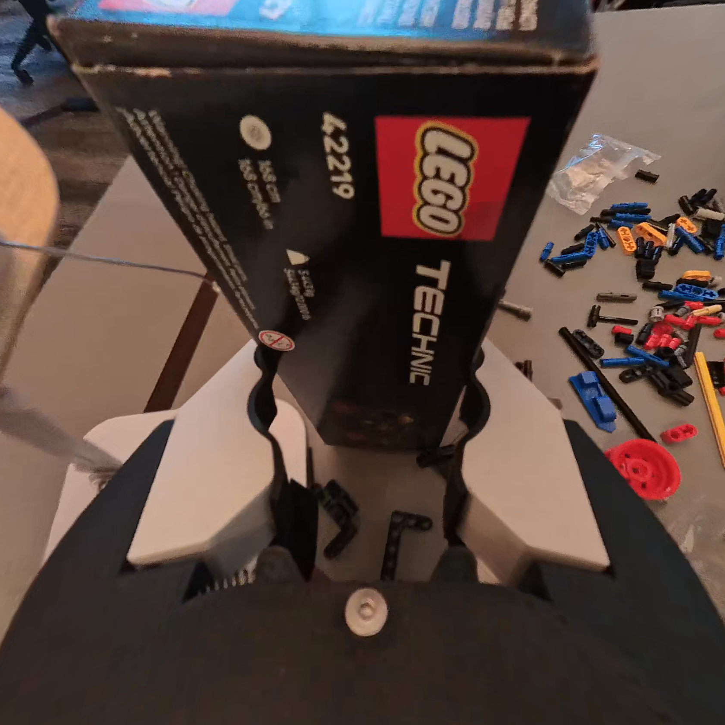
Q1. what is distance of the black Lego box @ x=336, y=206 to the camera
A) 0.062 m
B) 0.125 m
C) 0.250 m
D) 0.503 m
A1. A

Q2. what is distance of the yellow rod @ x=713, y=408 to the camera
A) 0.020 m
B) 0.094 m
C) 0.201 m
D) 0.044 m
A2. C

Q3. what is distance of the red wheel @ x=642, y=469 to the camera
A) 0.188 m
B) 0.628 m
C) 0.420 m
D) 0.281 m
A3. A

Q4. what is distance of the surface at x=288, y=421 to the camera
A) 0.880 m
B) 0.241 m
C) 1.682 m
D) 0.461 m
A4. B

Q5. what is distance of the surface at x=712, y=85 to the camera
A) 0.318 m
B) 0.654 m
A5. A

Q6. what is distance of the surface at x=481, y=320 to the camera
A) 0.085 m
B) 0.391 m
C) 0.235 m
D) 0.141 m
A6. A

